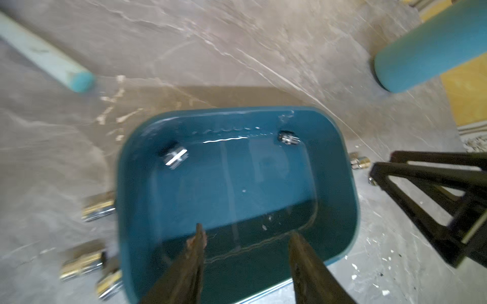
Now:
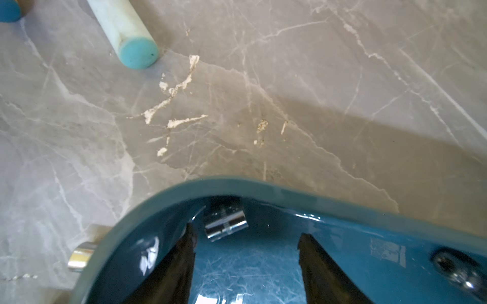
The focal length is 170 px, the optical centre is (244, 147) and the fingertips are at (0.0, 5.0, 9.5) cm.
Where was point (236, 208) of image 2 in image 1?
[179, 146]
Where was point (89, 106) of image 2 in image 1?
[50, 126]
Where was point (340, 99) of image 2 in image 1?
[215, 79]
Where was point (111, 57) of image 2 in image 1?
[56, 89]
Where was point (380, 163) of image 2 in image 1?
[244, 105]
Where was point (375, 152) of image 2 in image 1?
[241, 101]
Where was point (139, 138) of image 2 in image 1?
[99, 134]
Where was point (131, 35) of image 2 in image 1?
[75, 71]
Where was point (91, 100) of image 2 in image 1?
[50, 122]
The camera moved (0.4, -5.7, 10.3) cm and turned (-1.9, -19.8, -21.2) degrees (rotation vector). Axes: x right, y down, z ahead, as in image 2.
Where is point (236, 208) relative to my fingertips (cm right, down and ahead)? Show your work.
Same point in image 1: (179, 146)
Lens distortion: small
Corrected for the turn = (179, 146) rotated by (1.9, 19.8, 21.2) degrees = (245, 129)
Parallax in y = 129 − 208 = -79 px
Pixels from centre = 129 − 147 = -18 px
Depth = (focal length × move down − pixels from centre × move ahead) / parallax = (170 × (-5.7) − (-18) × 10.3) / (-79) = (-969 − (-185.4)) / (-79) = -783.6 / (-79) = 9.9 cm
Right of the camera ≈ -0.4 cm
Down from the camera ≈ 3.3 cm
From the fingertips = (right, down, depth) − fingertips = (-0.4, 3.3, 9.9) − (0.0, 5.0, 9.5) = (-0.4, -1.7, 0.4) cm
If I closed now, would that point be between the fingertips? maybe
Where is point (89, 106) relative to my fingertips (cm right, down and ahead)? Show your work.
Same point in image 1: (50, 126)
Lens distortion: small
Corrected for the turn = (50, 126) rotated by (1.9, 19.8, 21.2) degrees = (163, 82)
Parallax in x = 163 − 89 = 74 px
Pixels from centre = 163 − 244 = -81 px
Depth = (focal length × move right − pixels from centre × move ahead) / parallax = (170 × 0.4 − (-81) × 10.3) / 74 = (68 − (-834.3)) / 74 = 902.3 / 74 = 12.2 cm
Right of the camera ≈ -11.1 cm
Down from the camera ≈ -2.7 cm
From the fingertips = (right, down, depth) − fingertips = (-11.1, -2.7, 12.2) − (0.0, 5.0, 9.5) = (-11.1, -7.7, 2.7) cm
If I closed now, would that point be between the fingertips? no
